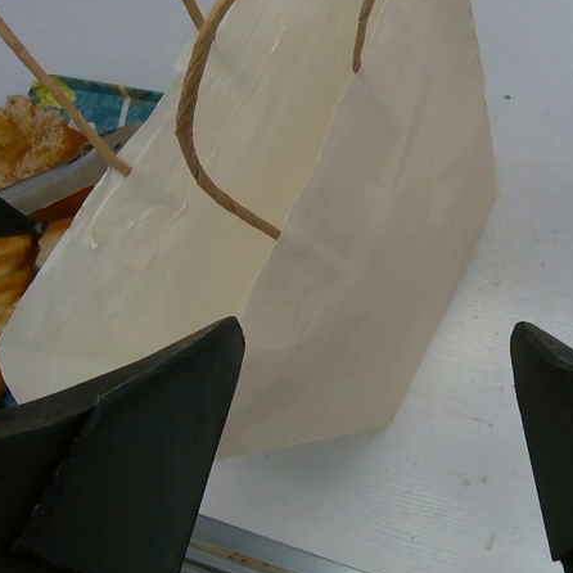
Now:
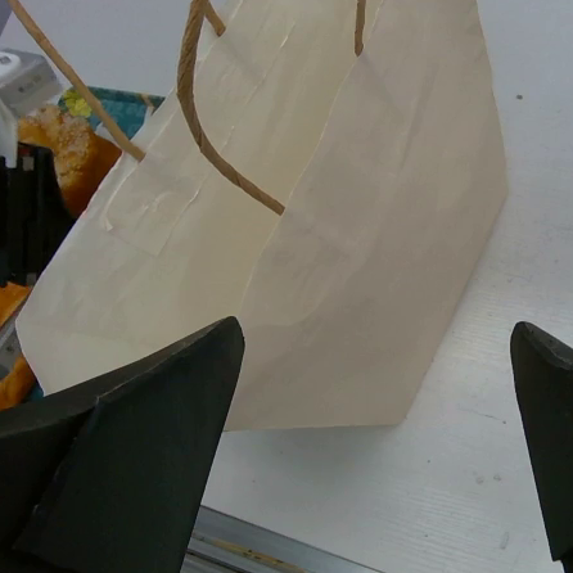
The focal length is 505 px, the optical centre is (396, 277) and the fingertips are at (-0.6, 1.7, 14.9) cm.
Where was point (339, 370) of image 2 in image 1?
[331, 384]
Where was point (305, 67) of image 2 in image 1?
[296, 74]
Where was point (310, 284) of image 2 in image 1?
[305, 306]
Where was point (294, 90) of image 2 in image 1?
[285, 98]
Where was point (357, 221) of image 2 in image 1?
[352, 238]
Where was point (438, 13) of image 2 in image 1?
[435, 24]
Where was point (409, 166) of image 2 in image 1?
[403, 179]
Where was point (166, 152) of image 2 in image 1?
[153, 166]
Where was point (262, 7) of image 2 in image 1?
[253, 11]
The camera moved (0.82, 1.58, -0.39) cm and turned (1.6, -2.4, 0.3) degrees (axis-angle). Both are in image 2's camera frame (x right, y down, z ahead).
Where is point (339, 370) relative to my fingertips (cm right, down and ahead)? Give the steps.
Same point in image 1: (331, 384)
Lens distortion: small
Without the rotation = (331, 384) rotated by (-1.6, 2.4, -0.3) degrees = (353, 399)
Disparity in y = 399 − 370 = 29 px
Pixels from centre = 399 − 277 = 122 px
Depth = (focal length × move down − pixels from centre × move ahead) / disparity = (505 × 1.58 − 122 × (-0.39)) / 29 = (797.9 − (-47.58)) / 29 = 845.48 / 29 = 29.2 cm
Right of the camera = (x − centre x) × depth / focal length = (339 − 396) × 29.2 / 505 = -3.3 cm
Down from the camera = (y − centre y) × depth / focal length = (370 − 277) × 29.2 / 505 = 5.4 cm
Offset = (right, down, depth) − fingertips = (-3.3, 5.4, 29.2) − (-0.6, 1.7, 14.9) = (-2.7, 3.7, 14.3) cm
If I closed now, would that point be between the fingertips? no
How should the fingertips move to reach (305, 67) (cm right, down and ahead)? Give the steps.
Same point in image 1: (296, 74)
Lens distortion: small
Without the rotation = (296, 74) rotated by (-1.6, 2.4, -0.3) degrees = (318, 92)
Disparity in y = 92 − 67 = 25 px
Pixels from centre = 92 − 277 = -185 px
Depth = (focal length × move down − pixels from centre × move ahead) / disparity = (505 × 1.58 − (-185) × (-0.39)) / 25 = (797.9 − 72.15) / 25 = 725.75 / 25 = 29.0 cm
Right of the camera ≈ -5.3 cm
Down from the camera ≈ -12.2 cm
Offset = (right, down, depth) − fingertips = (-5.3, -12.2, 29.0) − (-0.6, 1.7, 14.9) = (-4.7, -13.9, 14.1) cm
If I closed now, would that point be between the fingertips? no
